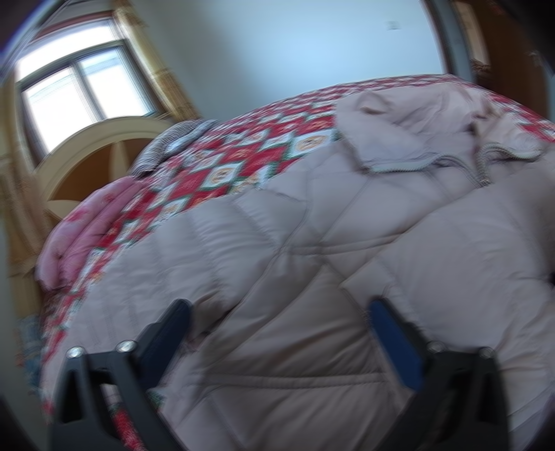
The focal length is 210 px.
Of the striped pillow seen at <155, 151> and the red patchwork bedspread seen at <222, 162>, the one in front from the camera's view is the red patchwork bedspread.
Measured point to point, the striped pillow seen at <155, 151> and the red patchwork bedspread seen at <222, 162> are 86 centimeters apart.
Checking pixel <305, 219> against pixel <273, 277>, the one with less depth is pixel <273, 277>.
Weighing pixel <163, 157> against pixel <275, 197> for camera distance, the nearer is pixel <275, 197>.
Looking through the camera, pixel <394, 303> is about 9 centimeters away.
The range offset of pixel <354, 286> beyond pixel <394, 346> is 4 centimeters.
